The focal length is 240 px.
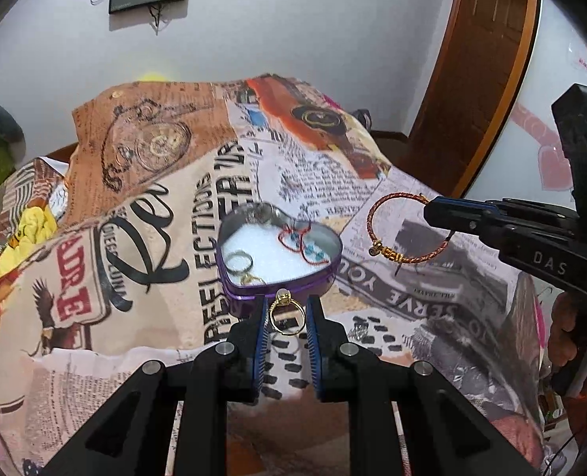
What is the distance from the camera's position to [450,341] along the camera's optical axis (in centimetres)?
14.6

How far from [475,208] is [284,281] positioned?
13.5cm

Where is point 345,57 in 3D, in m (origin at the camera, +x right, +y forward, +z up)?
(0.356, 1.281, 1.220)

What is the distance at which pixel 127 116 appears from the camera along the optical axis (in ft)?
1.292

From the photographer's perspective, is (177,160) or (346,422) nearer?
(346,422)

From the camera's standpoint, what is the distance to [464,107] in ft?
4.342

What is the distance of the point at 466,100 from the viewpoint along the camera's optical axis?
1.280 metres

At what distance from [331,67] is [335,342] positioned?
1724 millimetres

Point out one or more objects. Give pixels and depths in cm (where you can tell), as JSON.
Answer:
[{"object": "gold ring", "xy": [286, 317]}, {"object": "purple heart-shaped tin", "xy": [290, 285]}, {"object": "bedspread", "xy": [130, 244], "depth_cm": 20.6}, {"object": "silver ring", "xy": [239, 261]}]

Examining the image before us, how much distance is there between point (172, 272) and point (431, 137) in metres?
2.203

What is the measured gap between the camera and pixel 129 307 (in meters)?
0.175

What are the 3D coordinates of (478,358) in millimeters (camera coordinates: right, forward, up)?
(142, 127, -91)

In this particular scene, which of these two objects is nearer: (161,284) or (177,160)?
(161,284)

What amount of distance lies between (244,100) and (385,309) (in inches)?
27.10

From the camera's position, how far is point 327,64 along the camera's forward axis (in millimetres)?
1290

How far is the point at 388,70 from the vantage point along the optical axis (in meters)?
1.457

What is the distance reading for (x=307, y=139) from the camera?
56.9 cm
